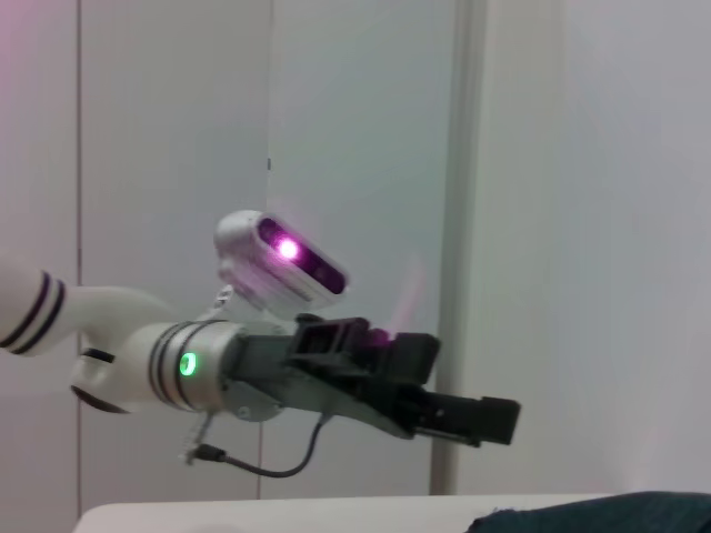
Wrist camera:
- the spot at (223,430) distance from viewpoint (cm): 150
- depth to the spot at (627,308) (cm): 77
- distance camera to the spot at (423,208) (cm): 135
